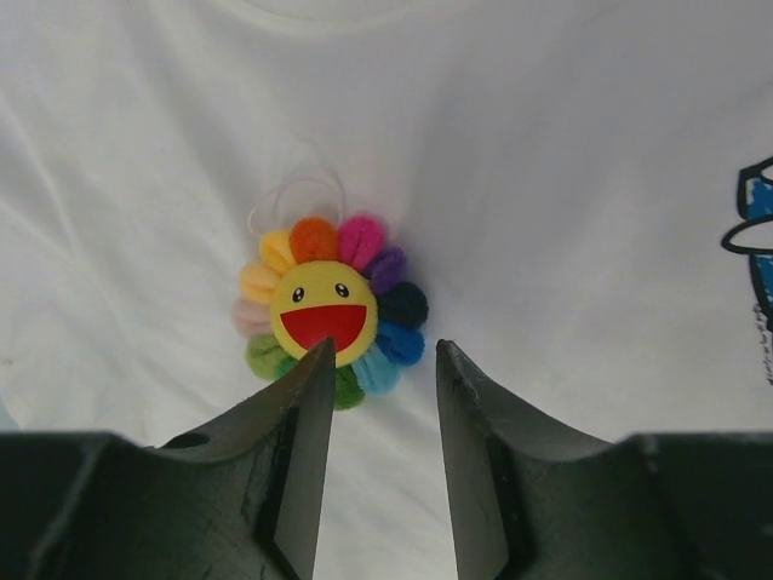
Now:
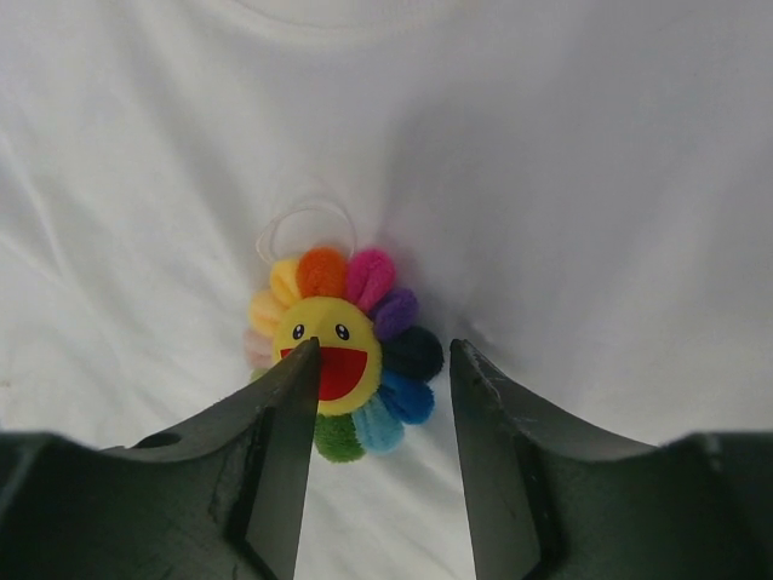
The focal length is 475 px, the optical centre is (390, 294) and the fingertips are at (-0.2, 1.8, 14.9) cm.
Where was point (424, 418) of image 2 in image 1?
[417, 358]
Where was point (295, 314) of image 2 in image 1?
[292, 278]
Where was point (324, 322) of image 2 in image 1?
[323, 283]
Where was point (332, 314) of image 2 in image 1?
[330, 275]
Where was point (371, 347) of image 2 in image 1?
[369, 301]
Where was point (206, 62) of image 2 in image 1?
[213, 52]
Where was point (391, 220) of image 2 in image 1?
[380, 190]
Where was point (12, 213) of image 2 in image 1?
[28, 195]
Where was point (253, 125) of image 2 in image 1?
[254, 107]
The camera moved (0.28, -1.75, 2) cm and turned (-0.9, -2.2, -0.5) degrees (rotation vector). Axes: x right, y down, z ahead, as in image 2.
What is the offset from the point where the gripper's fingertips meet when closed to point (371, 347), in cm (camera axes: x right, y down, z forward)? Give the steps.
Same point in image 1: (369, 301)
Lens distortion: small
Corrected for the turn = (369, 301) rotated by (0.9, 2.2, 0.5) degrees = (387, 293)
Disparity in y = 293 - 347 = -54 px
Pixels from centre = 293 - 294 = -1 px
Depth = (focal length · move down - pixels from centre · move ahead) / disparity = (475 · (-1.75) - (-1) · 2) / (-54) = (-831.25 - (-2)) / (-54) = -829.25 / (-54) = 15.4 cm
Right of the camera = (x - centre x) · depth / focal length = (371 - 390) · 15.4 / 475 = -0.6 cm
Down from the camera = (y - centre y) · depth / focal length = (347 - 294) · 15.4 / 475 = 1.7 cm
From the fingertips = (right, down, depth) - fingertips = (-0.6, 1.7, 15.4) - (-0.2, 1.8, 14.9) = (-0.4, -0.1, 0.5) cm
Would the fingertips close on that exact spot? yes
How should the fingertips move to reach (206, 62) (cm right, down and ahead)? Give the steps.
Same point in image 1: (213, 52)
Lens distortion: small
Corrected for the turn = (213, 52) rotated by (0.9, 2.2, 0.5) degrees = (234, 44)
Disparity in x = 234 - 206 = 28 px
Pixels from centre = 234 - 390 = -156 px
Depth = (focal length · move right - pixels from centre · move ahead) / disparity = (475 · 0.28 - (-156) · 2) / 28 = (133 - (-312)) / 28 = 445 / 28 = 15.9 cm
Right of the camera = (x - centre x) · depth / focal length = (206 - 390) · 15.9 / 475 = -6.2 cm
Down from the camera = (y - centre y) · depth / focal length = (62 - 294) · 15.9 / 475 = -7.8 cm
From the fingertips = (right, down, depth) - fingertips = (-6.2, -7.8, 15.9) - (-0.2, 1.8, 14.9) = (-6.0, -9.6, 1.0) cm
Would the fingertips close on that exact spot? no
